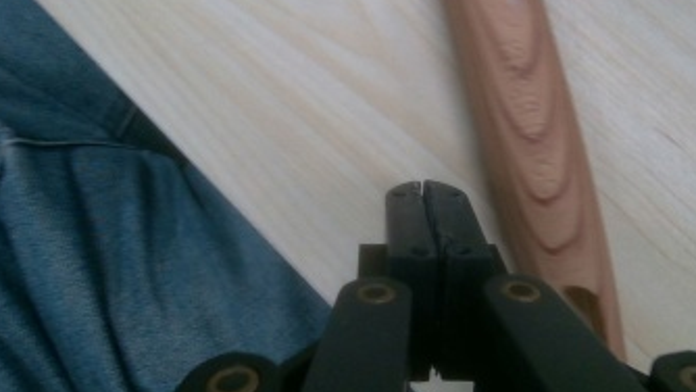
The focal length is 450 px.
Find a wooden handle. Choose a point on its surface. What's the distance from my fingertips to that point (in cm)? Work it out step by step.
Where the fingertips would meet: at (416, 213), depth ≈ 11.2 cm
Wooden handle: at (524, 94), depth ≈ 11.7 cm
Forward = object depth - fingertip depth = 11.7 - 11.2 = 0.5 cm
Right of the fingertips ≈ 2.8 cm
Down from the fingertips ≈ -3.0 cm
Distance = sqrt(forward^2 + right^2 + down^2) = sqrt(0.5^2 + 2.8^2 + (-3.0)^2) = 4.1 cm
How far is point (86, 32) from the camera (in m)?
0.15
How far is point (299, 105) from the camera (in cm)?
13.6
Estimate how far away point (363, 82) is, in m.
0.13
